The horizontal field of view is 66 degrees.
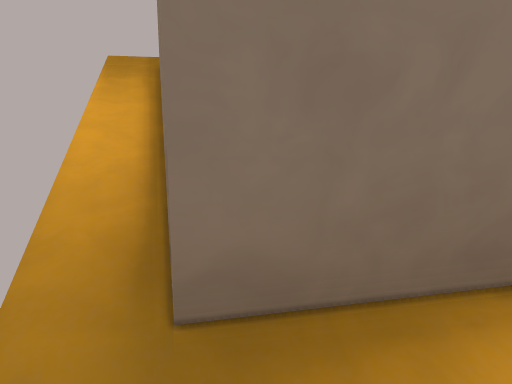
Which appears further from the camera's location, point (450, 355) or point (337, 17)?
point (450, 355)

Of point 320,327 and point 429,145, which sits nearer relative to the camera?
point 429,145

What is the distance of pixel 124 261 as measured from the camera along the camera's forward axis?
6.113 feet

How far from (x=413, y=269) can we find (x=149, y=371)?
1.144 m

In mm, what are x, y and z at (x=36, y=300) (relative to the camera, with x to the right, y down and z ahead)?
(-901, 445, 1621)

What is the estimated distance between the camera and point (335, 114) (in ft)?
4.078

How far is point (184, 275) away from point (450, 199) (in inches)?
41.85

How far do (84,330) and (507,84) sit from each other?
1756mm

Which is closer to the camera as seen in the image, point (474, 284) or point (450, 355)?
point (450, 355)

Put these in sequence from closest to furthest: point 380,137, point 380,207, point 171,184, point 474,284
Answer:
point 171,184 → point 380,137 → point 380,207 → point 474,284

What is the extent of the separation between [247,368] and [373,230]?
700 mm

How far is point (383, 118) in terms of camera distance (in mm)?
1289

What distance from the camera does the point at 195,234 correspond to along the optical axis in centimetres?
136.4

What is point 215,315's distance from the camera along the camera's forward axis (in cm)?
159.1

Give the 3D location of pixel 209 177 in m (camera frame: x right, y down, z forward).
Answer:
(-0.148, -0.046, 1.261)

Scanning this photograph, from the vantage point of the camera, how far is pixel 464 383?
4.746ft

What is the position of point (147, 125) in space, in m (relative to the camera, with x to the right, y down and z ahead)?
(-0.911, -0.558, 3.318)

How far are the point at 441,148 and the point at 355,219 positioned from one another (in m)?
0.393

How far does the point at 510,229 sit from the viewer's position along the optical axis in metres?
1.715

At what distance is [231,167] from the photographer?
1.259 m

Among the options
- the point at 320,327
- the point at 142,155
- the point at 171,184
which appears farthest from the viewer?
the point at 142,155

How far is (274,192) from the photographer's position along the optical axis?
134.5cm

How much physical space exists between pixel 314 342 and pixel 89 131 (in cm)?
244.6
